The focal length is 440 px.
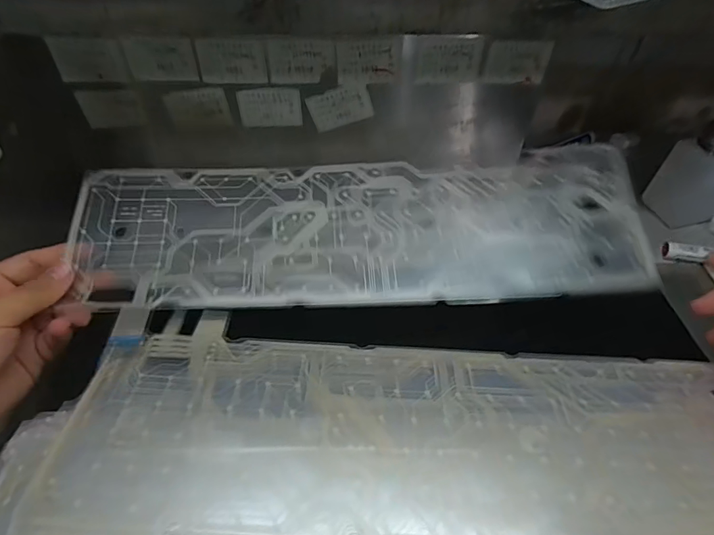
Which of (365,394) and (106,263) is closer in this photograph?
(365,394)

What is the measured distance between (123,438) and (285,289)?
0.433ft

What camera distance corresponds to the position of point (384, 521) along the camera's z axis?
0.219 metres

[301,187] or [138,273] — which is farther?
[301,187]

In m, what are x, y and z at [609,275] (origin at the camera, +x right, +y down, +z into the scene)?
(0.185, 0.006, 0.322)

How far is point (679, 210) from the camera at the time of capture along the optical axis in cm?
47.1

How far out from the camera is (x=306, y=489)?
9.06 inches

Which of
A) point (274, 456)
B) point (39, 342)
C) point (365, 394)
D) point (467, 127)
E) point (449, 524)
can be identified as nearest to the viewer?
point (449, 524)

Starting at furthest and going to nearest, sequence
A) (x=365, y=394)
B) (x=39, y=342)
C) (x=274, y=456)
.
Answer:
(x=39, y=342) → (x=365, y=394) → (x=274, y=456)

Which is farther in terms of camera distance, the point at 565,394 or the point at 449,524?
the point at 565,394

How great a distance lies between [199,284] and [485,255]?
0.210 m

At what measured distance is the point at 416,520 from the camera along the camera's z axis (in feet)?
0.721

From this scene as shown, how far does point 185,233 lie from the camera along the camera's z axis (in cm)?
33.6

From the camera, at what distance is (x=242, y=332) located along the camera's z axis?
31.4cm

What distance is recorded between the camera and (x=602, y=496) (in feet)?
0.752

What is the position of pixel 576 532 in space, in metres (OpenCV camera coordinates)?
(0.109, 0.131, 0.218)

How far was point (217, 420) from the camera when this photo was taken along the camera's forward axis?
0.257 metres

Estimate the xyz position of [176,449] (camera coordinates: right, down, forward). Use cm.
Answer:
(-10.1, 10.2, 24.5)

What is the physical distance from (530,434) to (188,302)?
234 millimetres

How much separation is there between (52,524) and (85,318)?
123mm

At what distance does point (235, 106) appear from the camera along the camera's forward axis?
16.96 inches

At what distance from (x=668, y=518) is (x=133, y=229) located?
0.379 meters

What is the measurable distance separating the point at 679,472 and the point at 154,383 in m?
0.308
